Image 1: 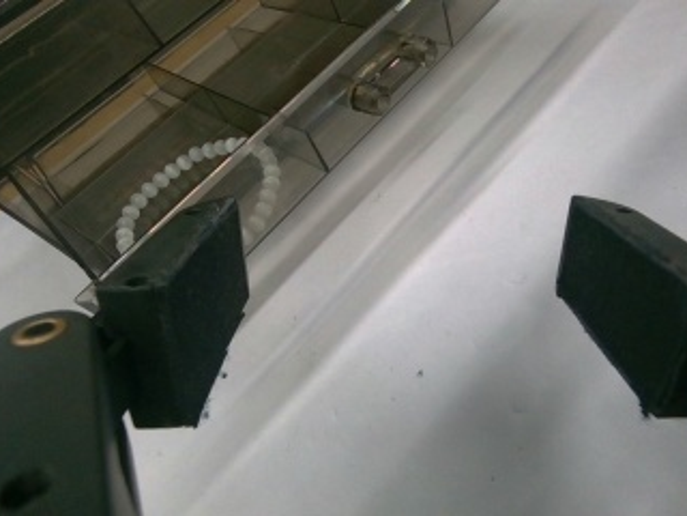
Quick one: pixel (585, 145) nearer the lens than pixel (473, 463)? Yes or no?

No.

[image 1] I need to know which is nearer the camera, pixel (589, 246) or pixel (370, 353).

Closer: pixel (589, 246)

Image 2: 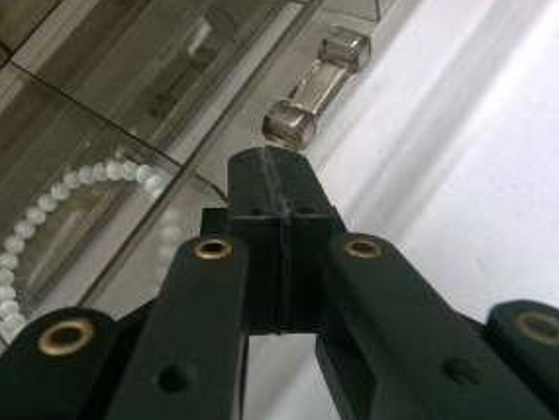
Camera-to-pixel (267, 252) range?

Roughly 8.7 centimetres.

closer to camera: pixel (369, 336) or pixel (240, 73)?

Pixel (369, 336), by the look of it.

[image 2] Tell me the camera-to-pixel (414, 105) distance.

Approximately 15.1 centimetres.

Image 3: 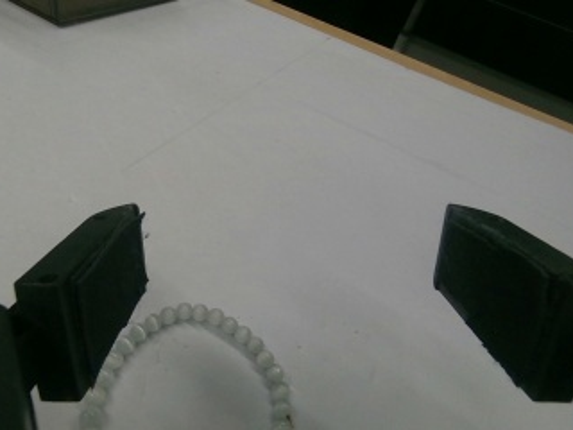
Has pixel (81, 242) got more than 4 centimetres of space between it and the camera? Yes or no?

Yes.

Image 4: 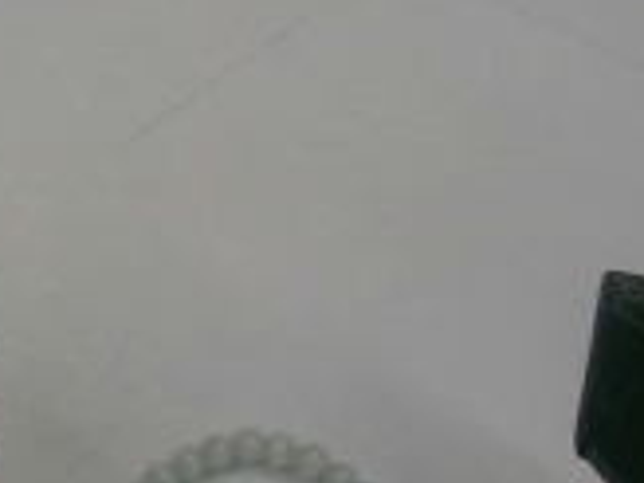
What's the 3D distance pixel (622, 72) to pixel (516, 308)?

My estimate is 10.6 centimetres.

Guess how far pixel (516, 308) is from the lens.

Approximately 19.1 centimetres.

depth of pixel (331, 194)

Its depth is about 20.2 centimetres.

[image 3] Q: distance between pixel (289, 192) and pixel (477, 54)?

Approximately 151.3 centimetres.

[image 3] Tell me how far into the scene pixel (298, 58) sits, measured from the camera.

It's about 32.9 centimetres away.

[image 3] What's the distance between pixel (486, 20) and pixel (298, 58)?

I get 134.1 centimetres.

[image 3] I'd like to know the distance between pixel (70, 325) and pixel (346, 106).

My estimate is 25.9 centimetres.

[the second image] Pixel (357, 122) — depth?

15.6 centimetres or so.

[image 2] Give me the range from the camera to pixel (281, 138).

I'd say 10.7 centimetres.

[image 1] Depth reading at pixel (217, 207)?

10.3 centimetres.

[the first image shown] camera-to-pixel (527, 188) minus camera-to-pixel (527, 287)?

Close to 2.2 centimetres.

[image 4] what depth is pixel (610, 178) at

Around 22.9 centimetres.

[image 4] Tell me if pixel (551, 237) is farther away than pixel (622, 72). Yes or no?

No.

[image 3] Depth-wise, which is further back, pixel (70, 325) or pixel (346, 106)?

Pixel (346, 106) is the farther one.

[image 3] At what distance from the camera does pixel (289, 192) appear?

20.3 centimetres, roughly.

